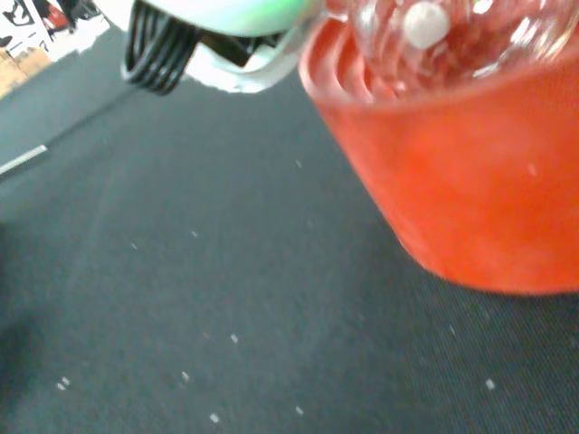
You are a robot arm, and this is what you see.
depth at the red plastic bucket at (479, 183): 102 mm.
